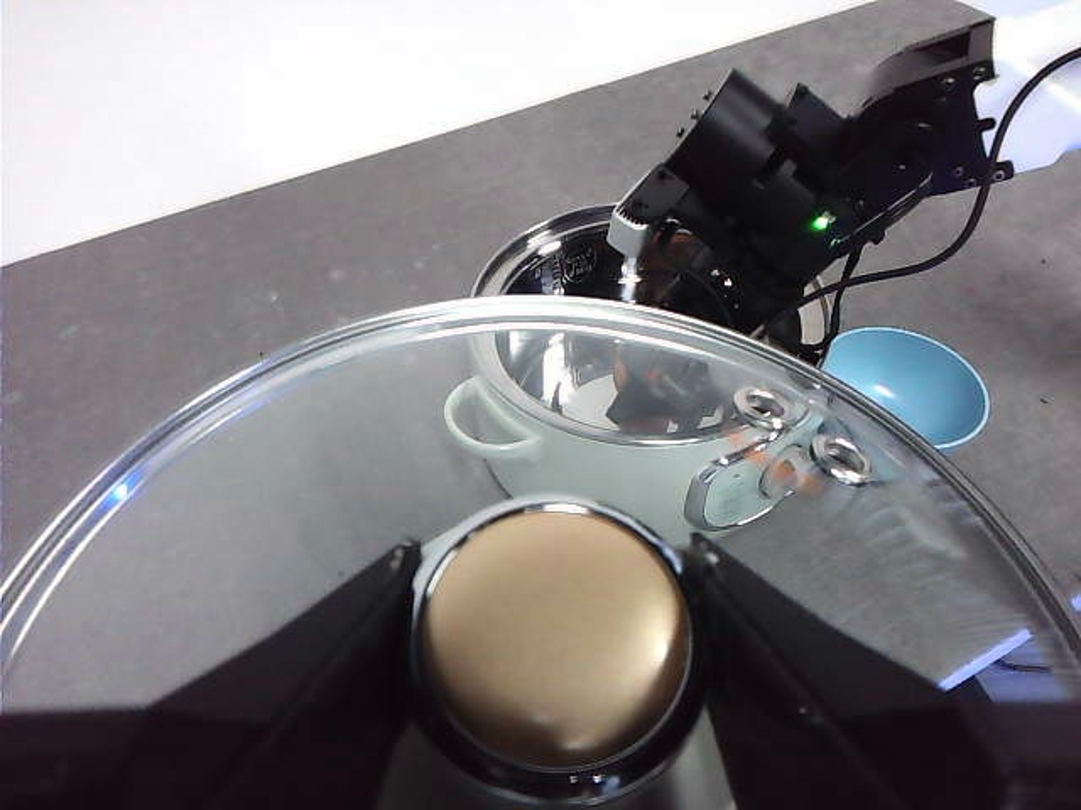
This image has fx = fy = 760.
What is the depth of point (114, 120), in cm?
75.3
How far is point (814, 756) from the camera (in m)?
0.08
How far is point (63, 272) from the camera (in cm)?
79.2
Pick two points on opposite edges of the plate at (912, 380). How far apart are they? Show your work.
True size ≈ 11.3 cm
Edges: (848, 331), (983, 426)
Size in pixels = √((983 − 848)² + (426 − 331)²) = 165 px
